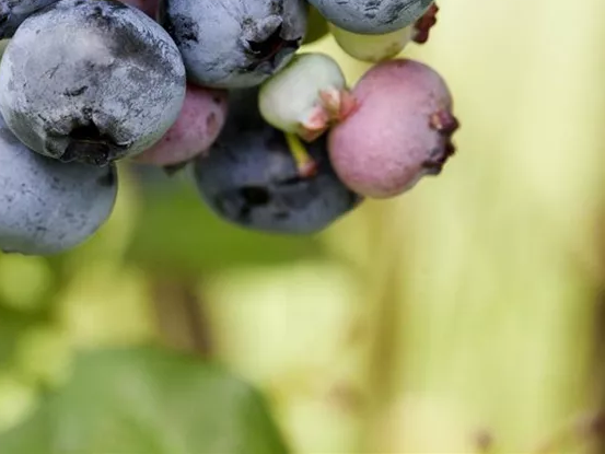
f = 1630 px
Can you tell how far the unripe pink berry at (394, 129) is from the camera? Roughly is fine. 14 cm
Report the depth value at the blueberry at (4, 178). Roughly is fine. 13 cm
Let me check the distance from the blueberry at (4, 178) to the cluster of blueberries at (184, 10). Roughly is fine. 2 cm
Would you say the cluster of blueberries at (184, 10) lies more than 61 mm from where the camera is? yes
